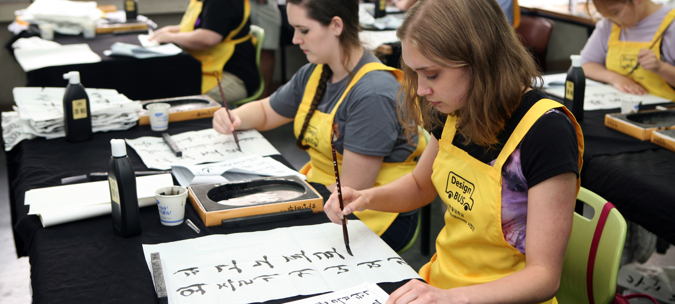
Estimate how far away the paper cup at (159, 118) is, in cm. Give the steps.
Endpoints: (158, 102), (158, 131)
Actual size ≈ 10.0 cm
Size in the image = 131 - 102 = 29 px
Focal length ≈ 540 px
Depth = focal length · actual size / size in the image = 540 · 10.0 / 29 = 186.2 cm
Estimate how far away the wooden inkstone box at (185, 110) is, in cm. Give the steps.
Endpoints: (138, 113), (221, 105)
Actual size ≈ 31.9 cm
Size in the image = √((221 - 138)² + (113 - 105)²) = 83 px
Depth = focal length · actual size / size in the image = 540 · 31.9 / 83 = 207.5 cm
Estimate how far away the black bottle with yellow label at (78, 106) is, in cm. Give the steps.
Endpoints: (74, 71), (79, 141)
Actual size ≈ 22.5 cm
Size in the image = √((79 - 74)² + (141 - 71)²) = 70 px
Depth = focal length · actual size / size in the image = 540 · 22.5 / 70 = 173.6 cm
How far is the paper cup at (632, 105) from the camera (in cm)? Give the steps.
Endpoints: (620, 100), (642, 100)
Actual size ≈ 7.7 cm
Size in the image = 642 - 620 = 22 px
Depth = focal length · actual size / size in the image = 540 · 7.7 / 22 = 189.0 cm
